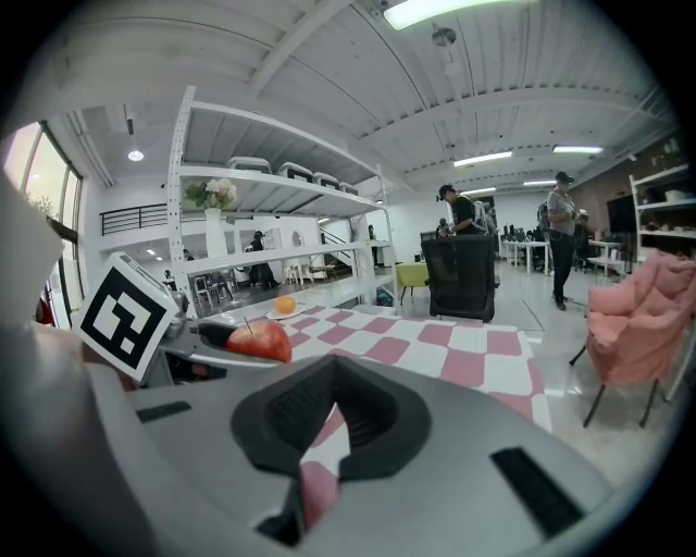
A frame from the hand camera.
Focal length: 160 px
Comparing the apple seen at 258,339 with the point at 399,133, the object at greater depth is the point at 399,133.
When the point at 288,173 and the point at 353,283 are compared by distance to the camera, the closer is the point at 288,173.
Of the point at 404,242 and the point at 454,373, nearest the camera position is the point at 454,373.
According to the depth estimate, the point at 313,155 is 120.0cm from the camera.
